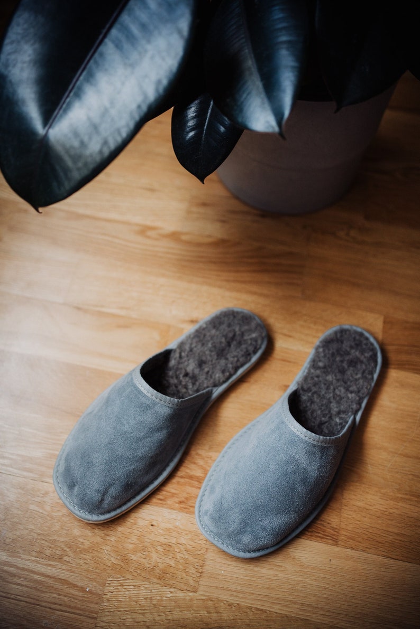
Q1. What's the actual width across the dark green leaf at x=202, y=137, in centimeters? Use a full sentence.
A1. A gripper closing on the dark green leaf at x=202, y=137 needs an opening of about 6.6 centimeters.

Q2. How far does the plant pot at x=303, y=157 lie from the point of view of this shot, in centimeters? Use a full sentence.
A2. The estimated depth of the plant pot at x=303, y=157 from the camera is 62.8 centimeters.

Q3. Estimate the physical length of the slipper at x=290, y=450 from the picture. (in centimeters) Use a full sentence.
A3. The real-world length of the slipper at x=290, y=450 comes to approximately 27.9 centimeters.

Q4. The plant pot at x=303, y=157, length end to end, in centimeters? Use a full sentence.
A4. Physically, the plant pot at x=303, y=157 is about 21.4 centimeters in length.

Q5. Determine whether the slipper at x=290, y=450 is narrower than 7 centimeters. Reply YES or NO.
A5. NO

